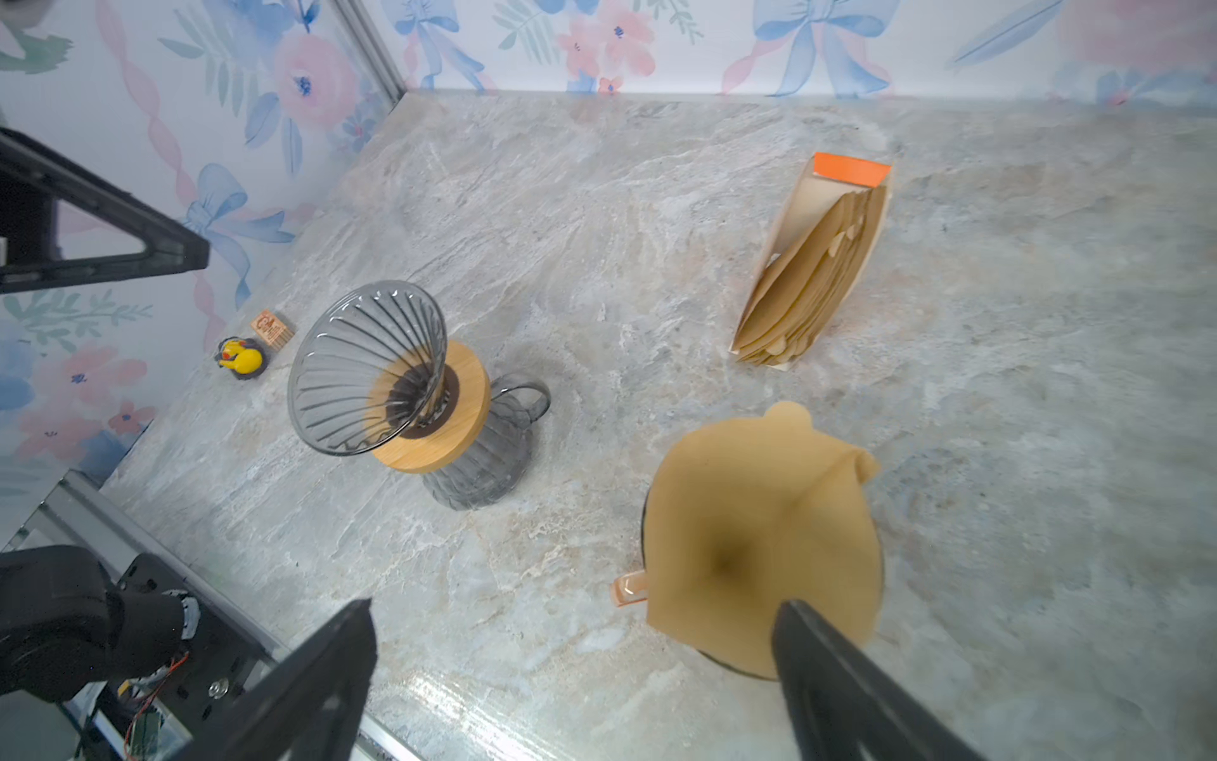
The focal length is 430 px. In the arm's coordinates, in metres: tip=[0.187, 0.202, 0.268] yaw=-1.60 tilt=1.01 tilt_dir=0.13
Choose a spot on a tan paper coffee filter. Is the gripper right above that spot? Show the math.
Tan paper coffee filter: pixel (758, 532)
Spot straight below the gripper: (660, 634)
Error right in the image ≈ 0.063 m
Error up in the image ≈ 0.041 m
Image right, in the arm's axes = (cos(yaw), sin(yaw)) = (cos(-1.60), sin(-1.60)) = (-0.029, -1.000)
Image up, in the arm's axes = (-sin(yaw), cos(yaw)) = (1.000, -0.029)
Move = error right × image right + error up × image up = 0.063 × (-0.029, -1.000) + 0.041 × (1.000, -0.029) = (0.039, -0.064) m
New position = tip + move = (0.187, 0.202) + (0.039, -0.064) = (0.226, 0.138) m
Length of the move = √(0.039² + (-0.064)²) = 0.075 m
Lined up (within 0.02 m)? 0.075 ≥ 0.02, so no
